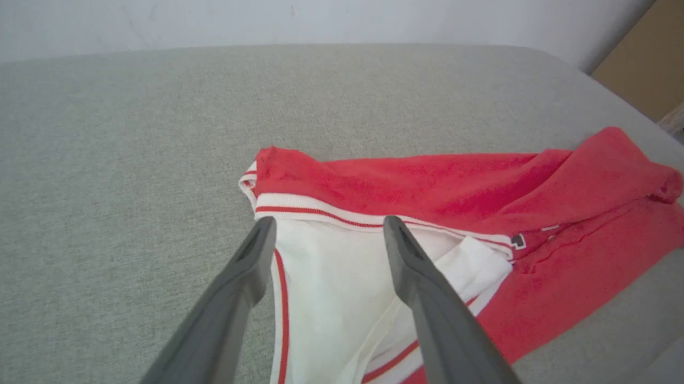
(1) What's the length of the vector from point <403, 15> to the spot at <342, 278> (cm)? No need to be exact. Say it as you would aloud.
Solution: fifty-eight centimetres
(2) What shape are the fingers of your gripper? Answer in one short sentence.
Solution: They are long and narrow, with rounded tips.
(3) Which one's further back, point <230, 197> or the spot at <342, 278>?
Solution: point <230, 197>
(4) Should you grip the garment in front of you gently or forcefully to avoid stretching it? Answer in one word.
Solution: Gently
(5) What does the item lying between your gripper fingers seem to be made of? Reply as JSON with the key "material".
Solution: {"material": "fabric"}
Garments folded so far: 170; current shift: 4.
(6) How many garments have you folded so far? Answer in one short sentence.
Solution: I have folded 170 garments so far.
